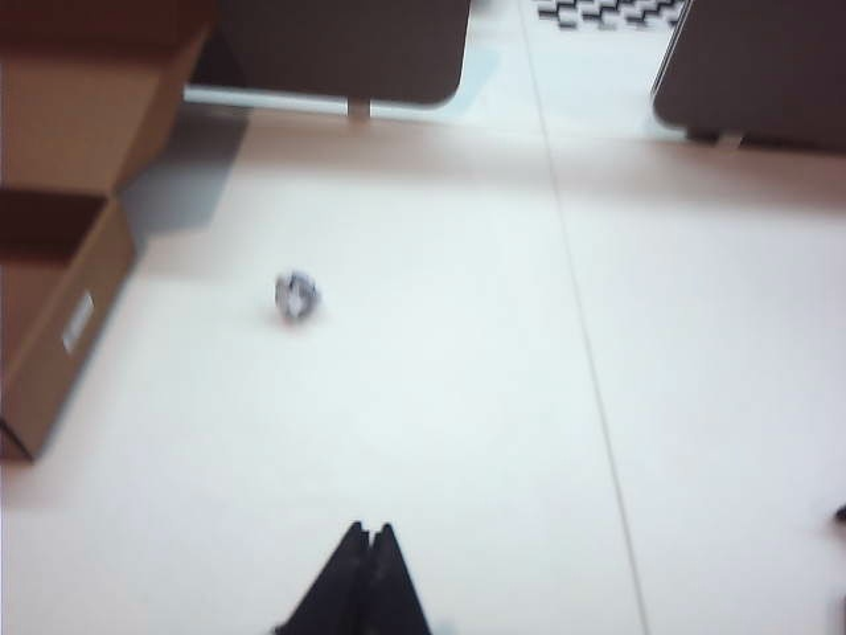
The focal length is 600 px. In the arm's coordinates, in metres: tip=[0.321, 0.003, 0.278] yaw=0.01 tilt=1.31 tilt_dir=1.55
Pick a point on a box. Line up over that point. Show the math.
Box: at (61, 331)
Where the gripper would land: below the image
Error right in the image ≈ -0.203 m
Error up in the image ≈ 0.204 m
Image right, in the arm's axes = (cos(yaw), sin(yaw)) = (cos(0.01), sin(0.01)) = (1.000, 0.010)
Image up, in the arm's axes = (-sin(yaw), cos(yaw)) = (-0.010, 1.000)
Move = error right × image right + error up × image up = -0.203 × (1.000, 0.010) + 0.204 × (-0.010, 1.000) = (-0.205, 0.202) m
New position = tip + move = (0.321, 0.003) + (-0.205, 0.202) = (0.116, 0.205) m
Distance to move = √((-0.205)² + 0.202²) = 0.288 m
Lined up before the move (within 0.02 m)? 0.288 ≥ 0.02, so no
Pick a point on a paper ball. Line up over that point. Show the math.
Paper ball: at (295, 295)
Where the gripper would land: below the image
Error right in the image ≈ -0.073 m
Error up in the image ≈ 0.269 m
Image right, in the arm's axes = (cos(yaw), sin(yaw)) = (cos(0.01), sin(0.01)) = (1.000, 0.010)
Image up, in the arm's axes = (-sin(yaw), cos(yaw)) = (-0.010, 1.000)
Move = error right × image right + error up × image up = -0.073 × (1.000, 0.010) + 0.269 × (-0.010, 1.000) = (-0.076, 0.268) m
New position = tip + move = (0.321, 0.003) + (-0.076, 0.268) = (0.245, 0.271) m
Distance to move = √((-0.076)² + 0.268²) = 0.279 m
Lined up before the move (within 0.02 m)? 0.279 ≥ 0.02, so no
